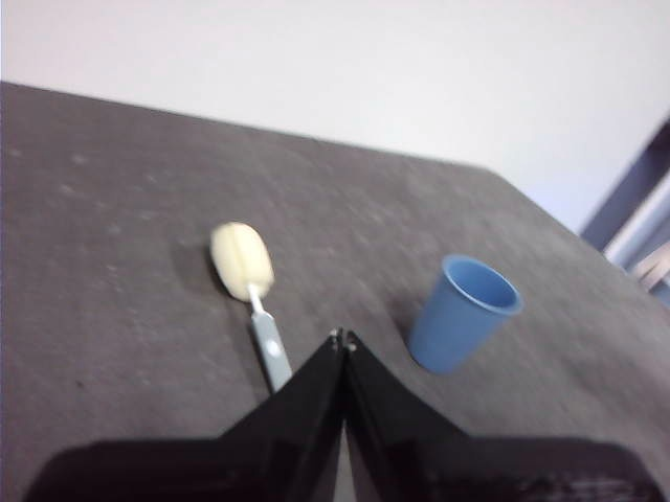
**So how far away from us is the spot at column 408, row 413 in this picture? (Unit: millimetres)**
It's 87 mm away.

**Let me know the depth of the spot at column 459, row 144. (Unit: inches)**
Its depth is about 43.0 in.

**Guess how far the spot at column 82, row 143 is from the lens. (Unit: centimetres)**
Roughly 58.8 cm from the viewpoint.

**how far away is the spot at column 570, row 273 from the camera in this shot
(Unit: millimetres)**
Close to 865 mm.

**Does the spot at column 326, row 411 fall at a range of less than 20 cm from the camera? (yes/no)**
Yes

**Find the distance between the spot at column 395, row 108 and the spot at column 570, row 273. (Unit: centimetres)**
My estimate is 45.5 cm.

